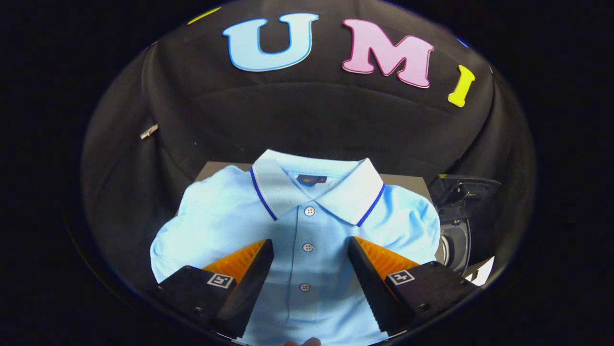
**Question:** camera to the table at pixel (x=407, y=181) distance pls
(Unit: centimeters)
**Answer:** It's about 20.5 centimeters away.

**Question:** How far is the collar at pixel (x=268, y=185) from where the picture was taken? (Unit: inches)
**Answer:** That's 7.1 inches.

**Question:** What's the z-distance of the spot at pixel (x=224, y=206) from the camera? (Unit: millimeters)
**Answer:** Maybe 169 millimeters.

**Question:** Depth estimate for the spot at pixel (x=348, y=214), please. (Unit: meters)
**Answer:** Its depth is about 0.159 meters.

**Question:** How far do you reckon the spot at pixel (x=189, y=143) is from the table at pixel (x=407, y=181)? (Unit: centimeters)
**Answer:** roughly 91.1 centimeters

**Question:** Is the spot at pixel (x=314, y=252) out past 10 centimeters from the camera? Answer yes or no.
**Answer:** Yes.

